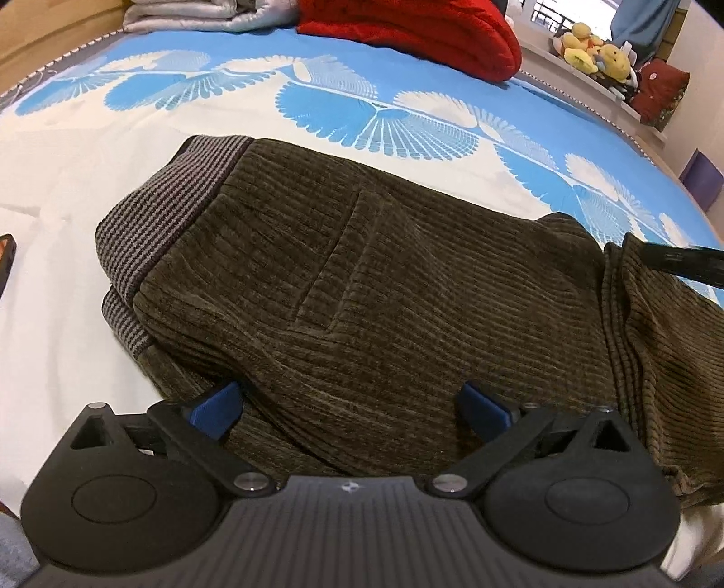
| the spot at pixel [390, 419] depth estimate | 13.4 centimeters |
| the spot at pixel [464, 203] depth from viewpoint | 24.8 centimeters |
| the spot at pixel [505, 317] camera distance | 20.1 centimeters |
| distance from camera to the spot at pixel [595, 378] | 19.1 centimeters |
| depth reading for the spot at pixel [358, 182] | 20.7 centimeters |
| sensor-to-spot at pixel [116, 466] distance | 5.3 centimeters |
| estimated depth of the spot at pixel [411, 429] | 13.4 centimeters |
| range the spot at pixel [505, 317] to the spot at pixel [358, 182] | 12.8 centimeters |
